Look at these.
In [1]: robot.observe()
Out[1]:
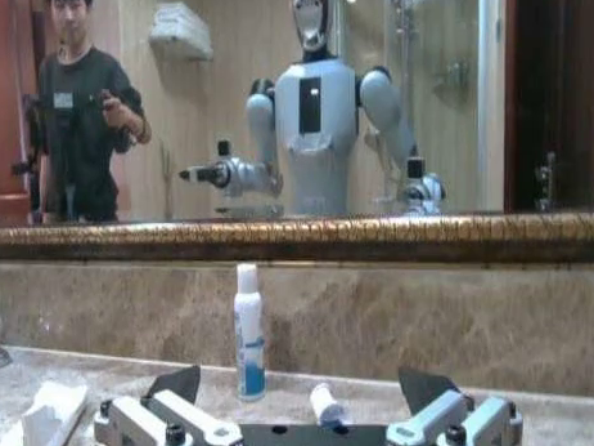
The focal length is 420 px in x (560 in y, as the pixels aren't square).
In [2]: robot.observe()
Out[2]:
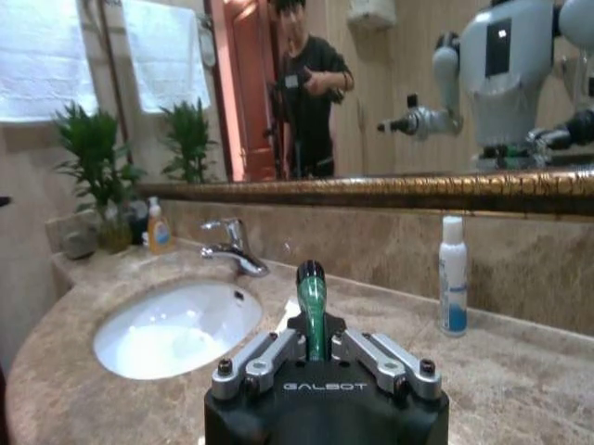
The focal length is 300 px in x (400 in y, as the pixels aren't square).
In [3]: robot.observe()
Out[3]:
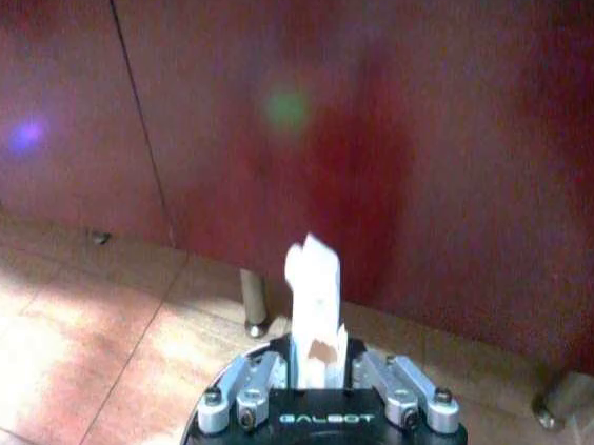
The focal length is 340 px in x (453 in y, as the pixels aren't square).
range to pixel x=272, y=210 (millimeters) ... 516
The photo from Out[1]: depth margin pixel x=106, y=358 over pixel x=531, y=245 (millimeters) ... 178
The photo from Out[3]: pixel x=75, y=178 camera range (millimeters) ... 617
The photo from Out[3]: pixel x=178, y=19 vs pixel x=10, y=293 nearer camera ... pixel x=178, y=19
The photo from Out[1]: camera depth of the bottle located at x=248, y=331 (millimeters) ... 560
